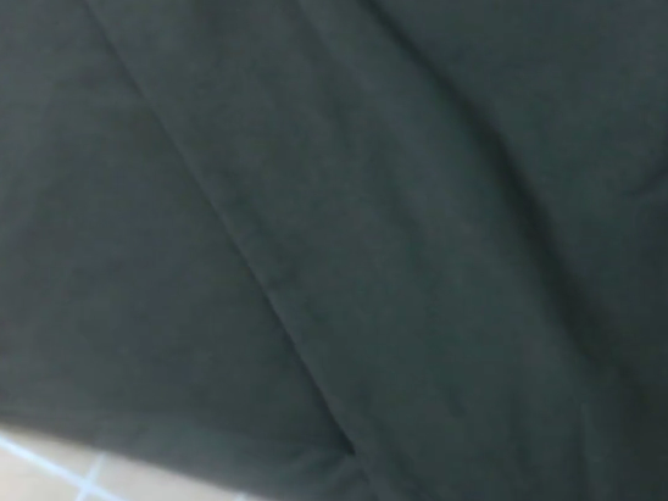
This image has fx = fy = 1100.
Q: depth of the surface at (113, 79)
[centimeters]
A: 40.0
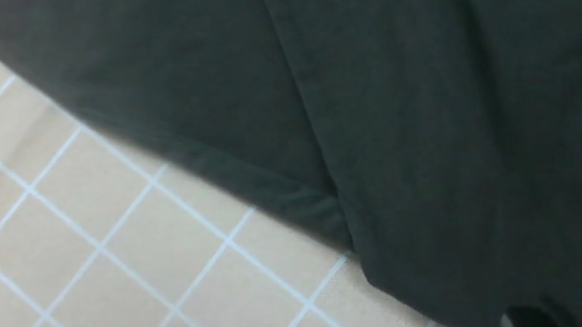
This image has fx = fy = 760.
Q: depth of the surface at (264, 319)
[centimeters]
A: 34.6
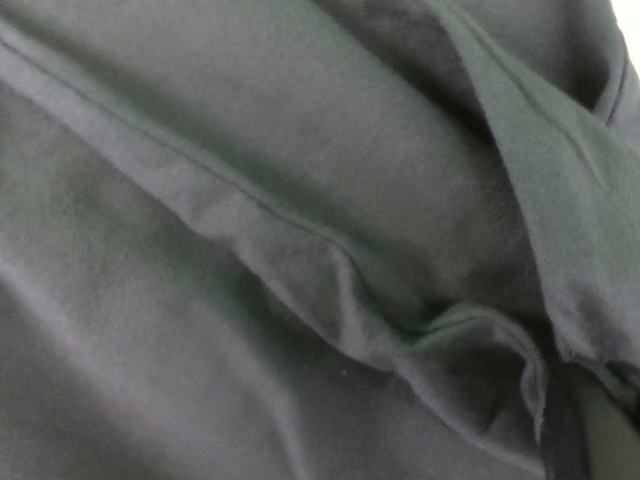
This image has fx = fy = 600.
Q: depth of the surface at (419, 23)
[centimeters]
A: 13.6
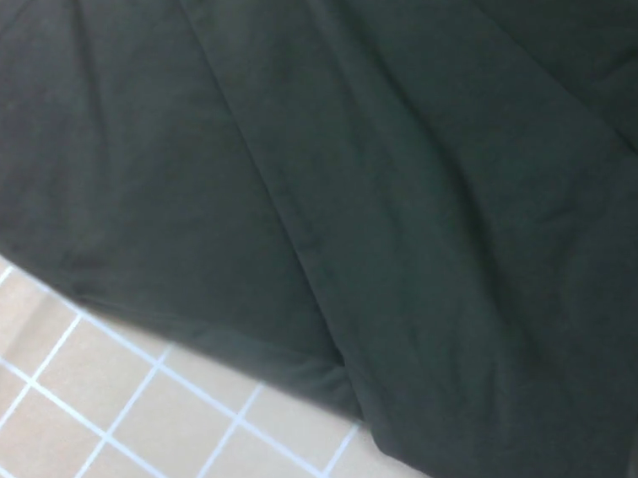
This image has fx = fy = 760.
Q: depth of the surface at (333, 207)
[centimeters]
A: 37.9
